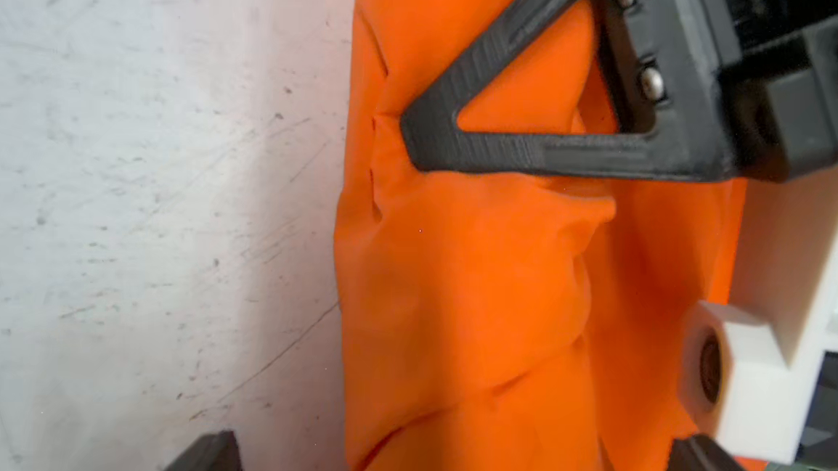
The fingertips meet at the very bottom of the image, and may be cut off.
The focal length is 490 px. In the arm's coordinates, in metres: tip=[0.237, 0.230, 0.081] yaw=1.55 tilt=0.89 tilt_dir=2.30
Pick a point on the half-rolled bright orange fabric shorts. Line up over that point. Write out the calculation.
Half-rolled bright orange fabric shorts: pixel (471, 326)
Going straight down, the gripper lands at: (348, 400)
Offset right in the picture: about 0.014 m
Offset up in the picture: about 0.021 m
Picture right, in the arm's axes = (cos(yaw), sin(yaw)) = (cos(1.55), sin(1.55)) = (0.021, 1.000)
Picture up, in the arm's axes = (-sin(yaw), cos(yaw)) = (-1.000, 0.021)
Move = offset right * picture right + offset up * picture up = 0.014 * (0.021, 1.000) + 0.021 * (-1.000, 0.021) = (-0.021, 0.014) m
Target = tip + move = (0.237, 0.230) + (-0.021, 0.014) = (0.216, 0.244) m
Distance to move = sqrt((-0.021)^2 + 0.014^2) = 0.025 m
Lined up before moving (within 0.02 m)? 0.025 >= 0.02, so no
